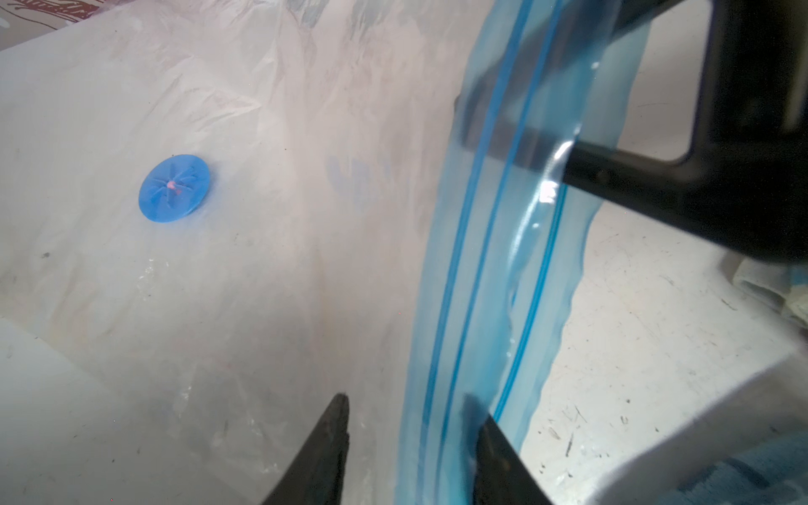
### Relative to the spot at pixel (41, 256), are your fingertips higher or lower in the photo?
The fingertips are lower in the photo.

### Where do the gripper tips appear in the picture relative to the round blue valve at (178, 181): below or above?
In the picture, the gripper tips are below the round blue valve at (178, 181).

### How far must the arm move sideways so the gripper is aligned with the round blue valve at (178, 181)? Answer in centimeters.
17.5 centimeters left.

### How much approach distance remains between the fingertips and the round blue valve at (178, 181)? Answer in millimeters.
157 millimeters along the approach axis.

